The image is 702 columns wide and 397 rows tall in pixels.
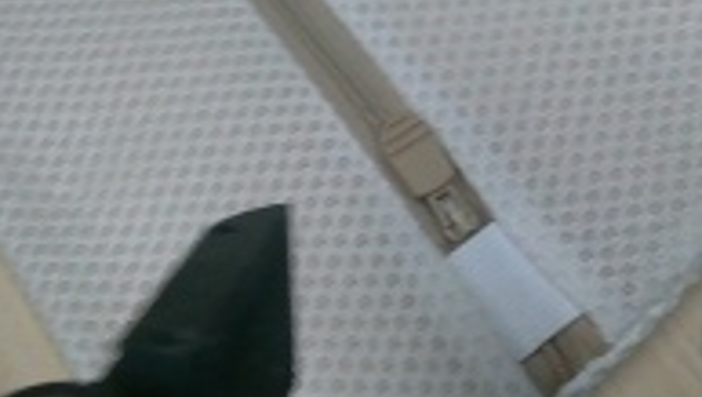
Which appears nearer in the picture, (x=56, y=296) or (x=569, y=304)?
(x=569, y=304)

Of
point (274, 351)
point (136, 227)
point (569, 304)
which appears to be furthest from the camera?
point (136, 227)

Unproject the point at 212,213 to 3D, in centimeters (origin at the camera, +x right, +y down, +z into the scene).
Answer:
(-2.8, 0.3, 16.7)

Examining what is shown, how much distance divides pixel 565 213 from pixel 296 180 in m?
0.055

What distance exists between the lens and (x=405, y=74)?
0.166 meters

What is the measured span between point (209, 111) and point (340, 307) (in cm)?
5.1

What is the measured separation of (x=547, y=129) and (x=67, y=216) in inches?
4.03

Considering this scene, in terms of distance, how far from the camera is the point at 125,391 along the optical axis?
0.232 ft

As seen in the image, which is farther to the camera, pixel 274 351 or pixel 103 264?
pixel 103 264

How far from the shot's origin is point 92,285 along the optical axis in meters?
0.169

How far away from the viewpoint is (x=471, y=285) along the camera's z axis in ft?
0.505

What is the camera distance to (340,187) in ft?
0.534

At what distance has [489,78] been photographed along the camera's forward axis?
0.163 meters

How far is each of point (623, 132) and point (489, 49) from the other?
0.033 m

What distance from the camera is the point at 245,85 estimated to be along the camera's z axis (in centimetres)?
17.3

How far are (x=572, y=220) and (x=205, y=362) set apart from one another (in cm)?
10.0

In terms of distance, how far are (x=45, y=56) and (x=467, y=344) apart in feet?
0.373

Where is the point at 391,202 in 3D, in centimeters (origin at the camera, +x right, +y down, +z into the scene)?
(0.8, 0.1, 16.1)

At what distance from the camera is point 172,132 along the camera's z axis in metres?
0.173

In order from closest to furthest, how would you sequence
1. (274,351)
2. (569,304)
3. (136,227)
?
(274,351)
(569,304)
(136,227)

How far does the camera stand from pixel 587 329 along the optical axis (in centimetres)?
14.8

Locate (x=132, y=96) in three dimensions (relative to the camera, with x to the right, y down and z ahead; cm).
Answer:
(-4.7, -2.2, 17.8)
